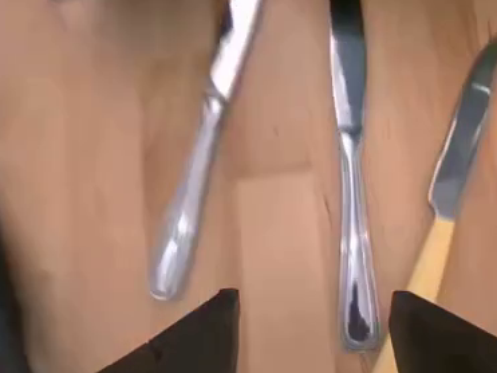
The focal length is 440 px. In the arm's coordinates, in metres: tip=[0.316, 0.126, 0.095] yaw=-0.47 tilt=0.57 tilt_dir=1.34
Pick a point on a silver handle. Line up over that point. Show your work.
Silver handle: pixel (357, 293)
Going straight down, the gripper lands at: (334, 311)
Offset right in the image ~ 0.011 m
Offset up in the image ~ 0.009 m
Image right, in the arm's axes = (cos(yaw), sin(yaw)) = (cos(-0.47), sin(-0.47)) = (0.892, -0.453)
Image up, in the arm's axes = (-sin(yaw), cos(yaw)) = (0.453, 0.892)
Move = offset right * image right + offset up * image up = 0.011 * (0.892, -0.453) + 0.009 * (0.453, 0.892) = (0.014, 0.003) m
Target = tip + move = (0.316, 0.126) + (0.014, 0.003) = (0.330, 0.129) m
Distance to move = sqrt(0.014**2 + 0.003**2) = 0.014 m
Lined up to begin with (within 0.02 m)? 0.014 < 0.02, so yes
